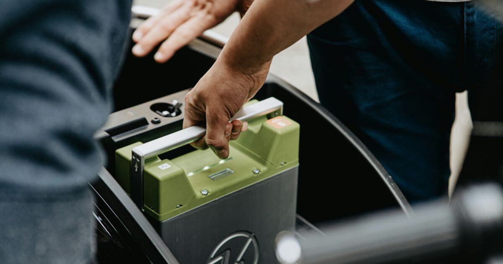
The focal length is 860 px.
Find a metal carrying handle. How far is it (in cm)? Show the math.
Location: (186, 139)
Endpoints: (130, 174), (276, 98)
Size in the image = √((276 - 130)² + (174 - 98)²) = 165 px
Real size ≈ 20.4 cm
Depth = focal length · real size / size in the image = 860 · 20.4 / 165 = 106.3 cm
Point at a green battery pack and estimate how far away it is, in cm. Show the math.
Location: (211, 170)
Endpoints: (128, 192), (298, 141)
Size in the image = √((298 - 128)² + (192 - 141)²) = 177 px
Real size ≈ 23.2 cm
Depth = focal length · real size / size in the image = 860 · 23.2 / 177 = 112.7 cm
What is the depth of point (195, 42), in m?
1.34
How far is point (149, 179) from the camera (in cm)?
103.7
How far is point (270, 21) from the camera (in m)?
0.99
